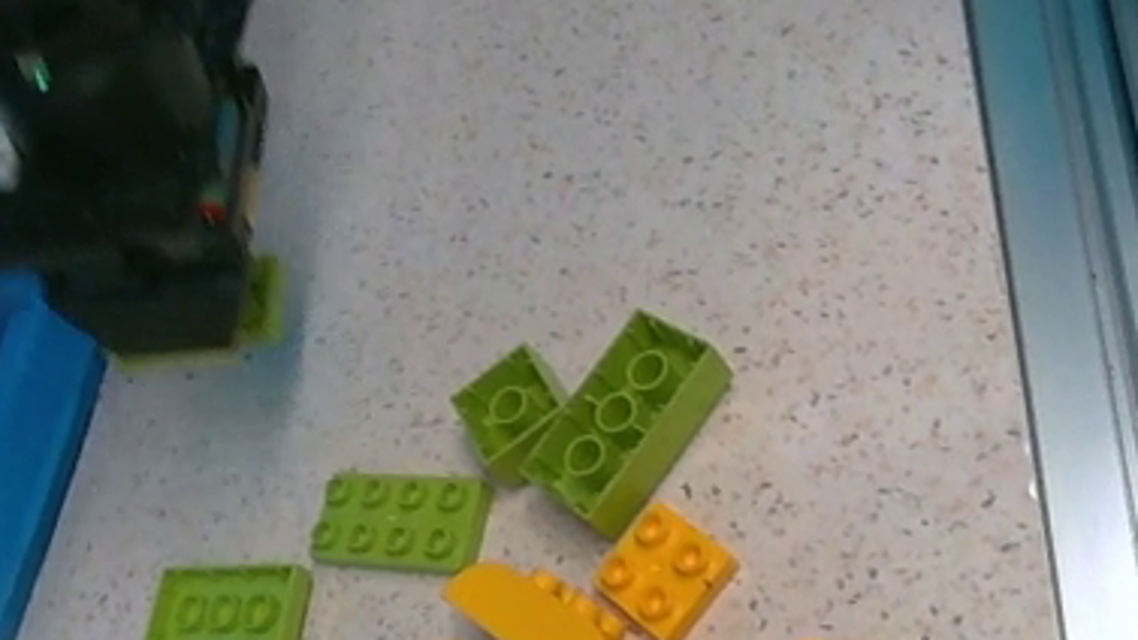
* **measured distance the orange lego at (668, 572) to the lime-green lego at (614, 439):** 4.4 cm
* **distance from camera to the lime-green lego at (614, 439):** 35.6 cm
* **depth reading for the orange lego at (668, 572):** 33.6 cm
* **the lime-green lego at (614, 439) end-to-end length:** 6.3 cm
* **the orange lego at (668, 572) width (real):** 3.3 cm
